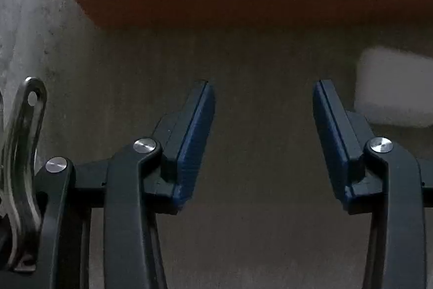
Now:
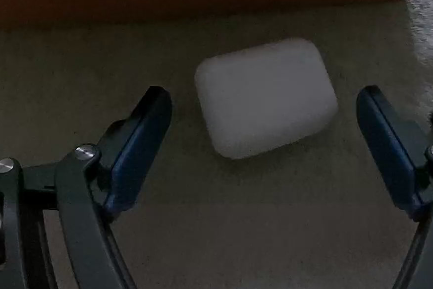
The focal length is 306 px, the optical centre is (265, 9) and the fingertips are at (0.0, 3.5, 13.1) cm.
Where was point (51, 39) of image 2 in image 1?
[210, 36]
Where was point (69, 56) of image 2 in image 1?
[229, 52]
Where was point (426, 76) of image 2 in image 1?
out of view
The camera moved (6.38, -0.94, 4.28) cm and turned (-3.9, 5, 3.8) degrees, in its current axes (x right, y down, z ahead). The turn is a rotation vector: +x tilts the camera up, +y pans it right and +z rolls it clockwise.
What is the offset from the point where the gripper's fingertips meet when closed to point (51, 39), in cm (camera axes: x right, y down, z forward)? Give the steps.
Same point in image 1: (210, 36)
Lens distortion: too large to triangulate
Depth by eye ≈ 12.9 cm
Right of the camera ≈ -11.1 cm
Down from the camera ≈ 1.5 cm
Offset = (right, down, depth) - fingertips = (-11.1, 1.5, 12.9) - (0.0, 3.5, 13.1) = (-11.1, -2.0, -0.2) cm
Would closing now pinch that exact spot? no
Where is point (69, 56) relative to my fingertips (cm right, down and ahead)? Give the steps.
Same point in image 1: (229, 52)
Lens distortion: too large to triangulate
Depth by eye ≈ 12.7 cm
Right of the camera ≈ -9.7 cm
Down from the camera ≈ 2.3 cm
Offset = (right, down, depth) - fingertips = (-9.7, 2.3, 12.7) - (0.0, 3.5, 13.1) = (-9.7, -1.2, -0.4) cm
Would closing now pinch that exact spot? no
